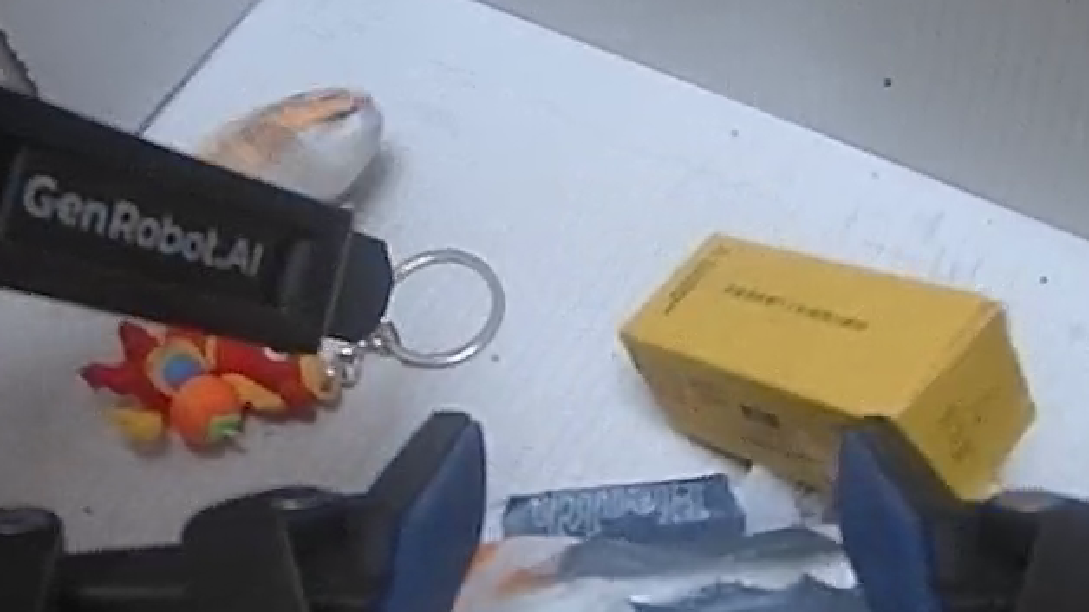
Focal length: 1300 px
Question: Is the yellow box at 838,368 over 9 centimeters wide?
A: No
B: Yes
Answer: A: No

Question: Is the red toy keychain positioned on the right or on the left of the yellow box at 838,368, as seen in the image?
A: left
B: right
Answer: A: left

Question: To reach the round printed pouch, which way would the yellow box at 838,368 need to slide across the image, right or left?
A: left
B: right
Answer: A: left

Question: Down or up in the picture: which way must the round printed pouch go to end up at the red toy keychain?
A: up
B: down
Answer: B: down

